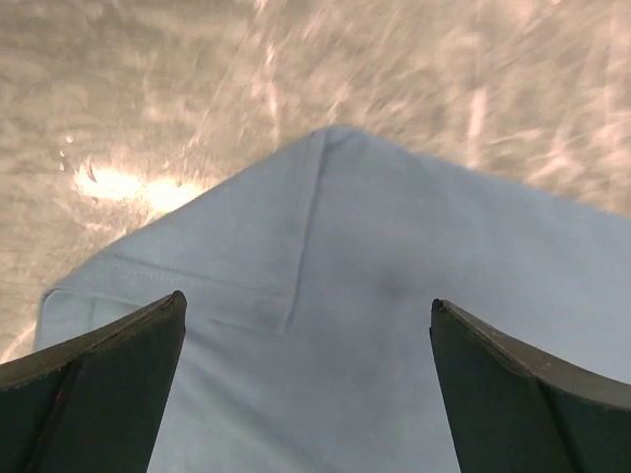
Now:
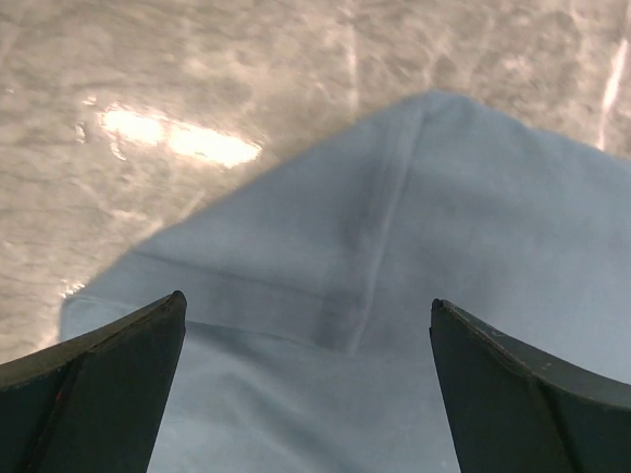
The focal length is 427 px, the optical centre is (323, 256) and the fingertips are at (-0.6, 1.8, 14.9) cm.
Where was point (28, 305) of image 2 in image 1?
[12, 302]
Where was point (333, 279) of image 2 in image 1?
[264, 273]
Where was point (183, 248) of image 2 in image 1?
[142, 251]
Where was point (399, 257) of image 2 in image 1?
[317, 254]
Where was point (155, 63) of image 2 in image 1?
[120, 111]
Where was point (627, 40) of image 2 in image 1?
[480, 90]
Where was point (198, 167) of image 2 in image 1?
[154, 188]
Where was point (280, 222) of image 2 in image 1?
[220, 229]
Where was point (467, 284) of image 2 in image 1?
[375, 275]
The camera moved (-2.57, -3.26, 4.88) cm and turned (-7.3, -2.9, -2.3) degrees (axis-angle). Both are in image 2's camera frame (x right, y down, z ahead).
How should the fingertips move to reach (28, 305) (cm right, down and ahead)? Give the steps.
Match in image 1: (12, 302)
Lens distortion: small
Without the rotation = (12, 302) rotated by (7.3, 2.9, 2.3) degrees = (45, 235)
Parallax in y = 235 − 305 = -70 px
Pixels from centre = 235 − 256 = -21 px
Depth = (focal length × move down − pixels from centre × move ahead) ÷ parallax = (427 × (-3.26) − (-21) × 4.88) ÷ (-70) = (-1392.02 − (-102.48)) ÷ (-70) = -1289.54 ÷ (-70) = 18.4 cm
Right of the camera ≈ -12.9 cm
Down from the camera ≈ 2.1 cm
From the fingertips = (right, down, depth) − fingertips = (-12.9, 2.1, 18.4) − (-0.6, 1.8, 14.9) = (-12.3, 0.3, 3.5) cm
Is that point where the fingertips would close? no
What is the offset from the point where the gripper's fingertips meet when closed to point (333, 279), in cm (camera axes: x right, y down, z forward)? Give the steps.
Match in image 1: (264, 273)
Lens distortion: small
Without the rotation = (264, 273) rotated by (7.3, 2.9, 2.3) degrees = (286, 217)
Parallax in y = 217 − 279 = -62 px
Pixels from centre = 217 − 256 = -39 px
Depth = (focal length × move down − pixels from centre × move ahead) ÷ parallax = (427 × (-3.26) − (-39) × 4.88) ÷ (-62) = (-1392.02 − (-190.32)) ÷ (-62) = -1201.7 ÷ (-62) = 19.4 cm
Right of the camera = (x − centre x) × depth ÷ focal length = (333 − 323) × 19.4 ÷ 427 = 0.5 cm
Down from the camera = (y − centre y) × depth ÷ focal length = (279 − 256) × 19.4 ÷ 427 = 1.0 cm
From the fingertips = (right, down, depth) − fingertips = (0.5, 1.0, 19.4) − (-0.6, 1.8, 14.9) = (1.1, -0.8, 4.5) cm
Is that point where the fingertips would close? no
